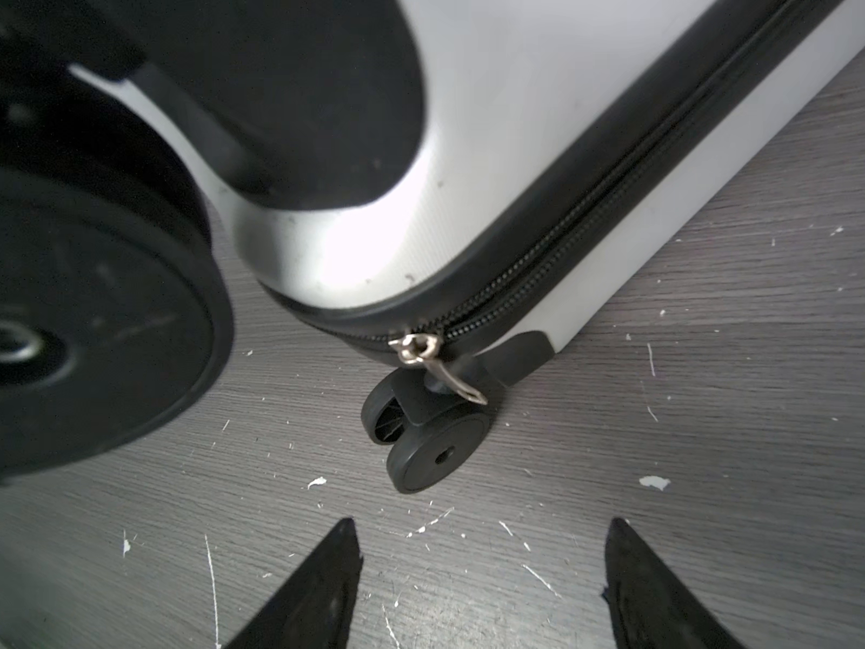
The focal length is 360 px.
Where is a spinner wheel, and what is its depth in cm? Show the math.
Location: (431, 444)
Edges: (392, 481), (438, 394)
Size in pixels = √((438 − 392)² + (481 − 394)²) = 98 px
Physical size ≈ 4.5 cm
Distance = focal length × physical size ÷ size in pixels = 360 × 4.5 ÷ 98 = 16.5 cm
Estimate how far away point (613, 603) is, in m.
0.09
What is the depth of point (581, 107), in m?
0.08
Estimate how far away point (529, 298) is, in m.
0.10
